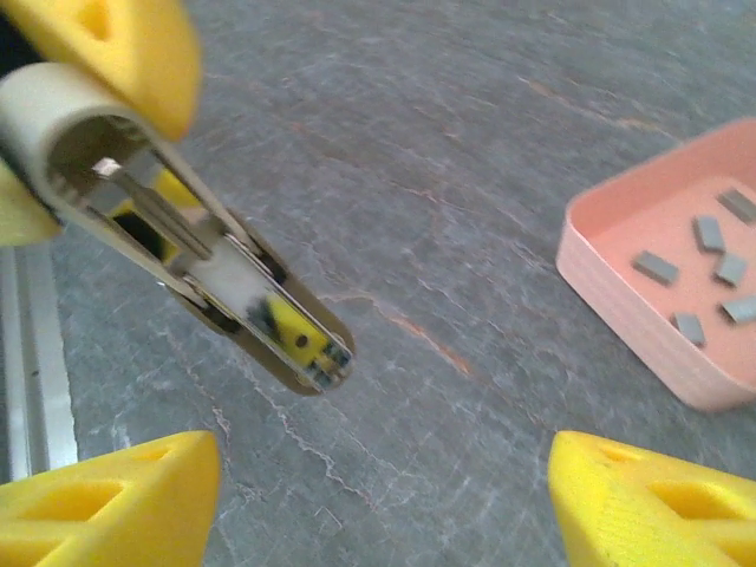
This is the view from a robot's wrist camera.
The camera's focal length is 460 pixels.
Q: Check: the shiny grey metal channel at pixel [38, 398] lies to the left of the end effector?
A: Yes.
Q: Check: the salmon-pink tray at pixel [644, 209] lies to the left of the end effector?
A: No.
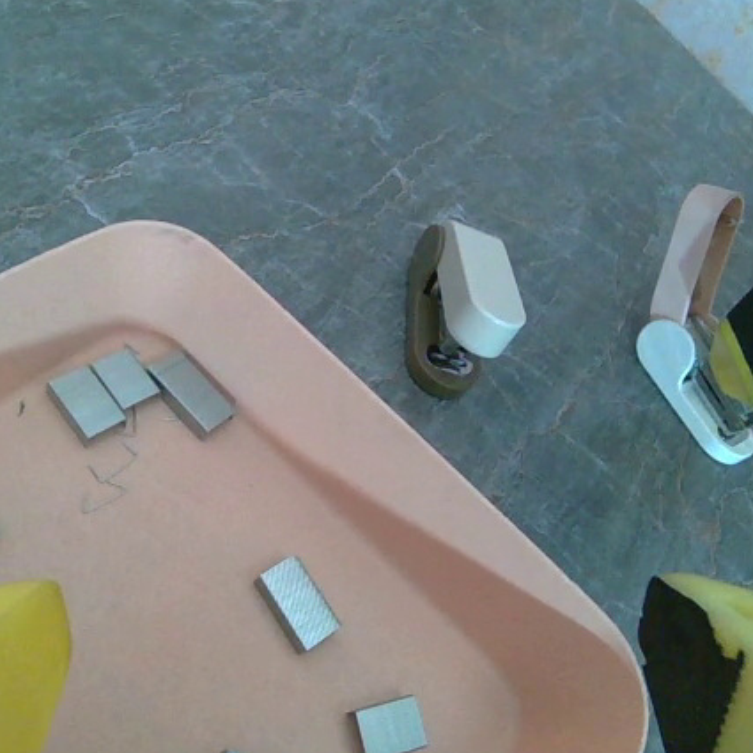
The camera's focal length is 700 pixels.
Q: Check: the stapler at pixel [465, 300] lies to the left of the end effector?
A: No.
